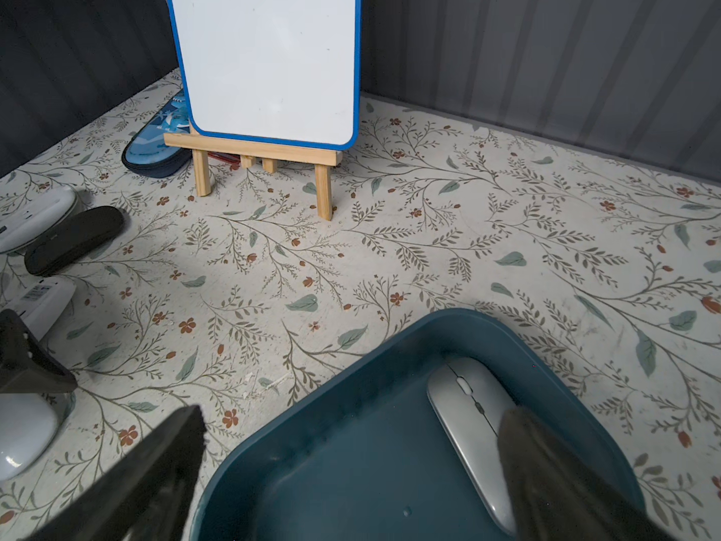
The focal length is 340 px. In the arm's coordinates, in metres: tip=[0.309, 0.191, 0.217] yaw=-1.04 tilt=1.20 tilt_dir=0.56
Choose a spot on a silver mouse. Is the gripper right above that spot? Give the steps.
Silver mouse: pixel (469, 407)
Going straight down, the gripper lands at: (377, 509)
Offset right in the image ~ 0.072 m
Offset up in the image ~ 0.056 m
Image right, in the arm's axes = (cos(yaw), sin(yaw)) = (cos(-1.04), sin(-1.04)) = (0.506, -0.862)
Image up, in the arm's axes = (-sin(yaw), cos(yaw)) = (0.862, 0.506)
Move = offset right * image right + offset up * image up = 0.072 * (0.506, -0.862) + 0.056 * (0.862, 0.506) = (0.085, -0.034) m
New position = tip + move = (0.309, 0.191) + (0.085, -0.034) = (0.394, 0.157) m
Distance to move = sqrt(0.085**2 + (-0.034)**2) = 0.092 m
Lined up (within 0.02 m)? 0.092 >= 0.02, so no
